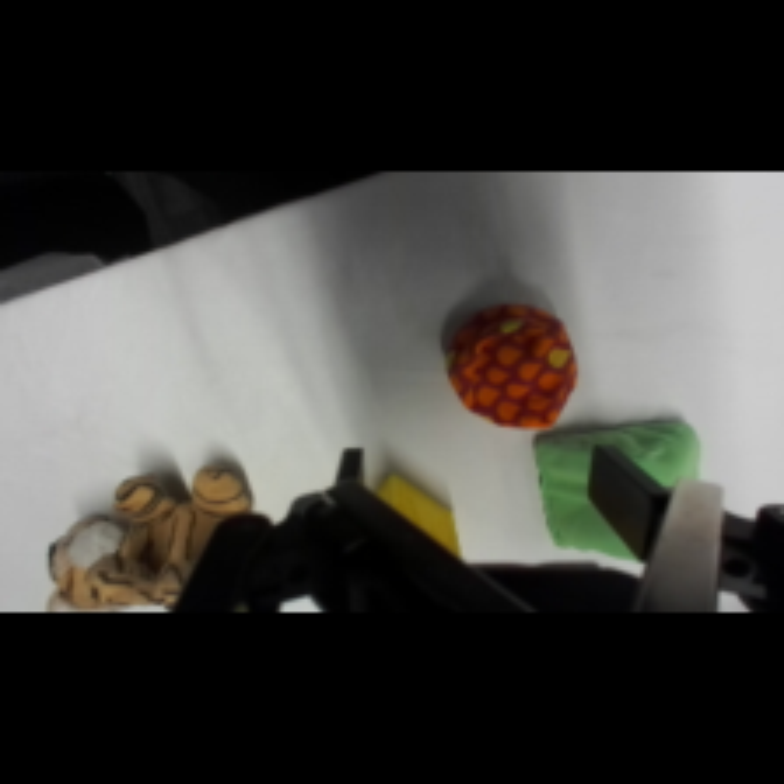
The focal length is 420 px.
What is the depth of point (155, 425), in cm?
29.1
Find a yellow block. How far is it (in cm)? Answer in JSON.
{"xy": [421, 509], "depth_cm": 28.3}
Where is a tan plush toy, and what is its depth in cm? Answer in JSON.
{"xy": [148, 533], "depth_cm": 27.8}
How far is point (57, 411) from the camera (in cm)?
29.0
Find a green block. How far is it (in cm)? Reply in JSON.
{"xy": [565, 491], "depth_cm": 27.7}
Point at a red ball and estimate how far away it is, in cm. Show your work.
Position in the image: (512, 365)
Opposite edges: (449, 367), (575, 367)
Apparent span = 575 - 449 = 126 px
Physical span ≈ 6.9 cm
Depth = focal length · physical span / apparent span = 420 · 6.9 / 126 = 23.0 cm
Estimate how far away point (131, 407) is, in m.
0.288
